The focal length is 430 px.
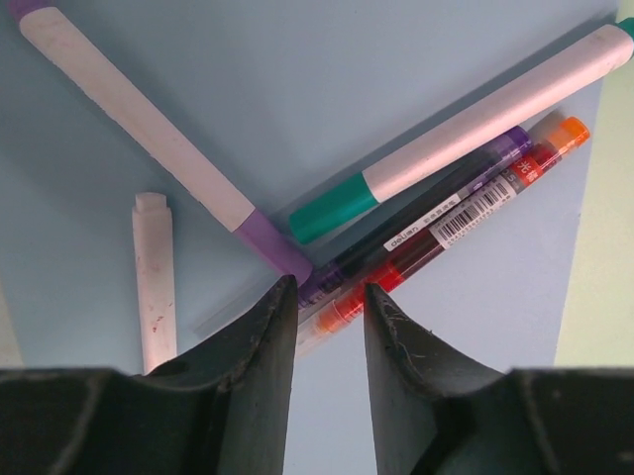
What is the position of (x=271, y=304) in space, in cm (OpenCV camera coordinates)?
(-1.2, 1.8, 11.8)

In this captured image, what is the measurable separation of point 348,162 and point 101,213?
9.0 cm

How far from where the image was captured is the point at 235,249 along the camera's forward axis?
0.520 ft

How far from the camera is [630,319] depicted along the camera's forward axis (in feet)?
0.538

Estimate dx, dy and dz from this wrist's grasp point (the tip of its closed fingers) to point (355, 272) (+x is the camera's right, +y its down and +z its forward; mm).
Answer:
(10, -6, 2)

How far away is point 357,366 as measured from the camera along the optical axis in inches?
6.82

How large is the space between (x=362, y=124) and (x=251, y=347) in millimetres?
85

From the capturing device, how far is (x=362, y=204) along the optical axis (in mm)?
140

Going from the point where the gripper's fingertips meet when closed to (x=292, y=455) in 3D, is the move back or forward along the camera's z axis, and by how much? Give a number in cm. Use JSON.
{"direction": "forward", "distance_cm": 4.0}

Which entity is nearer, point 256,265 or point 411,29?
point 411,29

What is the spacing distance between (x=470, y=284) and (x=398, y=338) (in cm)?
8.0

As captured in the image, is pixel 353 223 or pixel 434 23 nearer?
pixel 434 23

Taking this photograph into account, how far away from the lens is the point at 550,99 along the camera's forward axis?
5.02 inches

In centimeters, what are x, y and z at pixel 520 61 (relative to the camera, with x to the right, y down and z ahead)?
(6.5, -5.6, 13.3)

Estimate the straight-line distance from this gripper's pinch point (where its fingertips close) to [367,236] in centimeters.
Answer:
2.4

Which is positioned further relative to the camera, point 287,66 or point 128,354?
point 128,354

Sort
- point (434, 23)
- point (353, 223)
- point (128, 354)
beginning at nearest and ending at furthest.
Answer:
point (434, 23)
point (353, 223)
point (128, 354)

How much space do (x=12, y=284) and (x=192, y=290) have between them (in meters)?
0.070

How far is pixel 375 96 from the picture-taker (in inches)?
5.42

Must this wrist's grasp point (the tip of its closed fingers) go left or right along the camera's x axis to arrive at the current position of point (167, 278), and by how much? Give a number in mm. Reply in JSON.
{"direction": "left", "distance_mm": 58}

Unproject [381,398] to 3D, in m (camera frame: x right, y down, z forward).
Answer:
(0.014, 0.035, 0.091)

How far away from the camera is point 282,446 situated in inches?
4.46

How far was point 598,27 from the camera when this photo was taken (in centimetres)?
12.8

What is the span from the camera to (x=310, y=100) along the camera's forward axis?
0.139 metres

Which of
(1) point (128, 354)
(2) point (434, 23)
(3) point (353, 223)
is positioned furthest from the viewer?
(1) point (128, 354)

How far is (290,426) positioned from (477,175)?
129 millimetres

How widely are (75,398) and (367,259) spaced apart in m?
0.121
